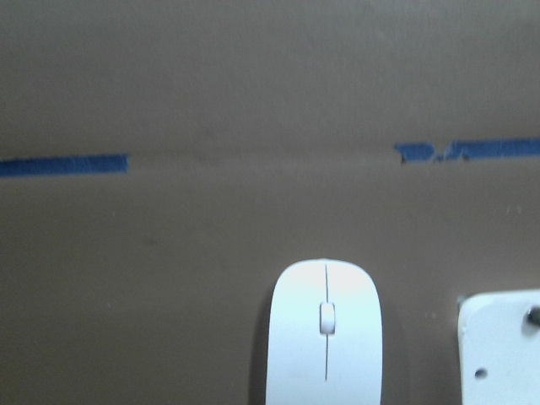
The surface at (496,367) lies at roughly 173 mm from the camera.
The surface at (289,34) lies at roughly 174 mm from the camera.
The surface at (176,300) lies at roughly 182 mm from the camera.
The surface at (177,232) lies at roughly 183 mm from the camera.
